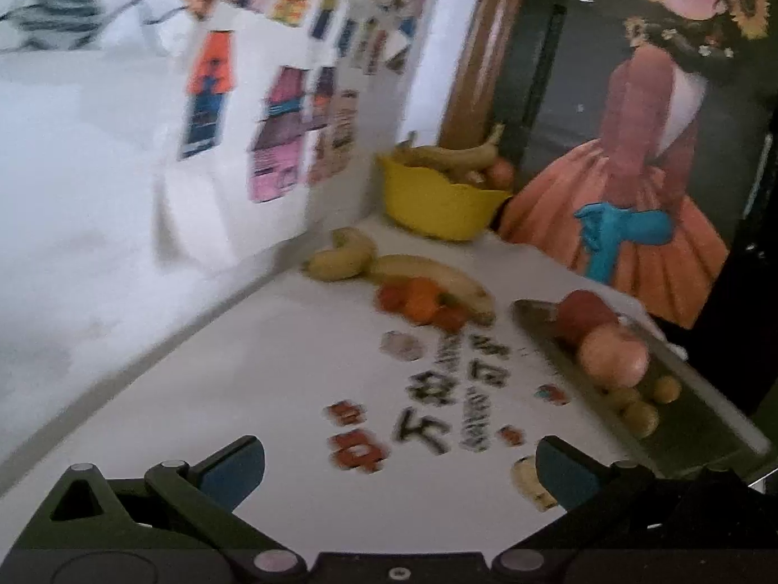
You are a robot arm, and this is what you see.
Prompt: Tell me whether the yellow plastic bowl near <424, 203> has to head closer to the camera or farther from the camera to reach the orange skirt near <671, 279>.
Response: farther

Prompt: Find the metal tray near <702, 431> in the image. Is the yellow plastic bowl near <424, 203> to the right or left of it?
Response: left

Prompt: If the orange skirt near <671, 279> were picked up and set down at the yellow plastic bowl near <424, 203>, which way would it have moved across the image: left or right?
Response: left

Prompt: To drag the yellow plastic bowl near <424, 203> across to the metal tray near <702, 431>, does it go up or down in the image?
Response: down

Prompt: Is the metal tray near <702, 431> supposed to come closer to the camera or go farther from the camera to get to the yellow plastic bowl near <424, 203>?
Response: farther

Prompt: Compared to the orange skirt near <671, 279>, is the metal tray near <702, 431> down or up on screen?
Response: down

